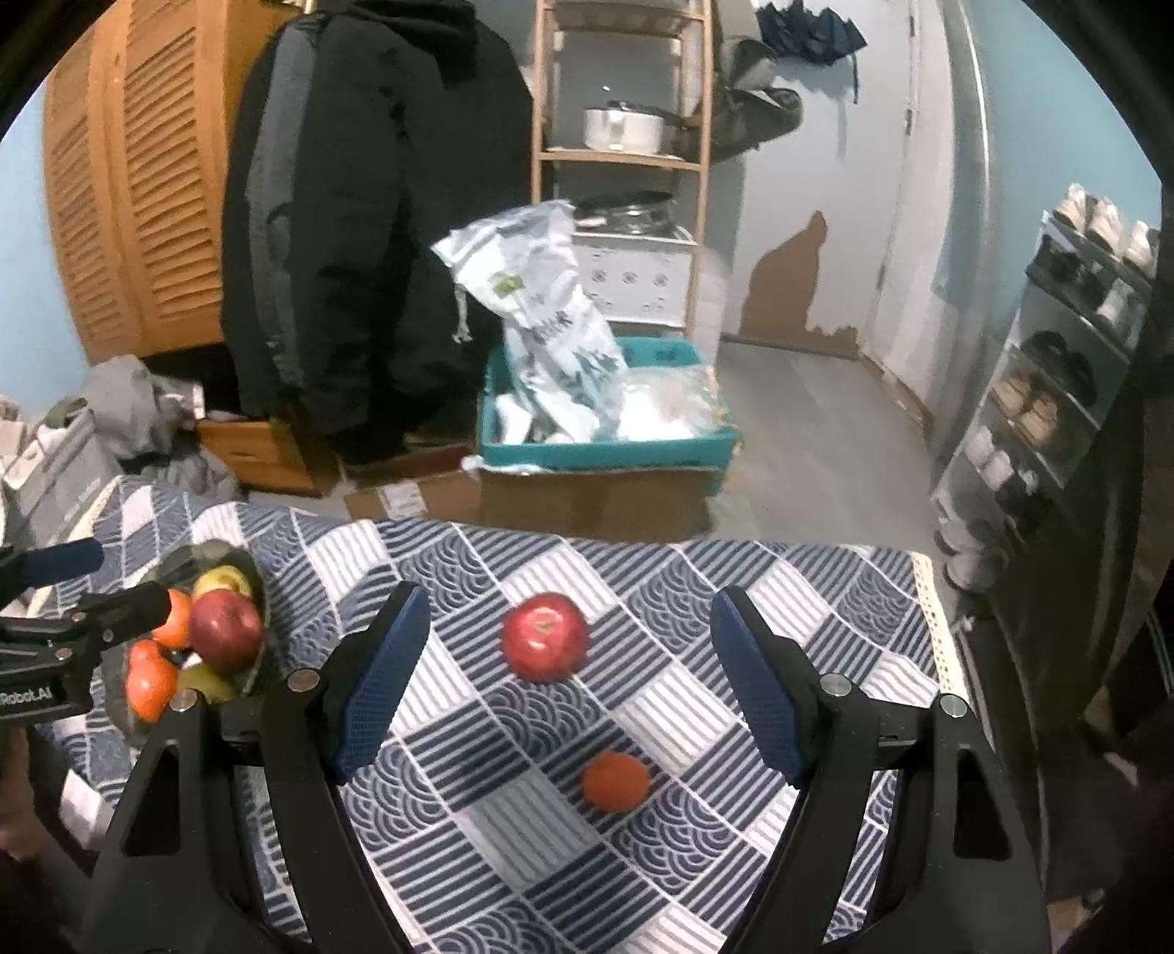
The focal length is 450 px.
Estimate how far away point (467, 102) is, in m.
0.55
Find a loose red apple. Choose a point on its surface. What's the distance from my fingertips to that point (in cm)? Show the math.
Where the fingertips would meet: pixel (571, 599), depth: about 12.9 cm
Loose red apple: pixel (545, 637), depth: about 31.0 cm
Forward = object depth - fingertip depth = 31.0 - 12.9 = 18.1 cm
Right of the fingertips: about -1.7 cm
Down from the fingertips: about 8.0 cm
Distance = sqrt(forward^2 + right^2 + down^2) = sqrt(18.1^2 + (-1.7)^2 + 8.0^2) = 19.9 cm
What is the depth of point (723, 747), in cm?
29.5
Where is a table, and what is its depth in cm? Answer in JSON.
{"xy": [844, 588], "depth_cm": 37.9}
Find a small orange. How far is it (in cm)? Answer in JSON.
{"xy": [617, 780], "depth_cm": 24.9}
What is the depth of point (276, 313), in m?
0.56
